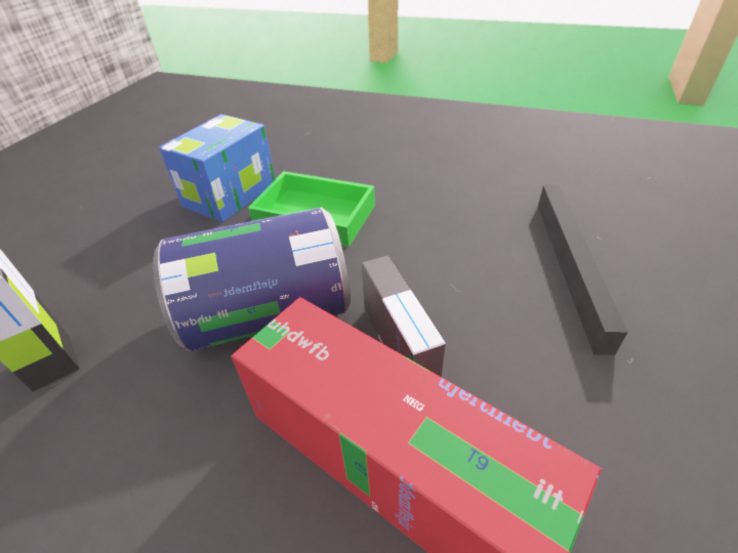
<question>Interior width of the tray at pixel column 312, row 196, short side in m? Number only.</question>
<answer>0.058</answer>
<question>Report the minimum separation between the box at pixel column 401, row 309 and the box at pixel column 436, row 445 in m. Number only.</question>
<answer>0.012</answer>
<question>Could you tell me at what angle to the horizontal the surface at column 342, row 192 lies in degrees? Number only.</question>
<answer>90</answer>
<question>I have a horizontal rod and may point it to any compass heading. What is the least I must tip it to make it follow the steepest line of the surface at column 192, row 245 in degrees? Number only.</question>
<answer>0</answer>
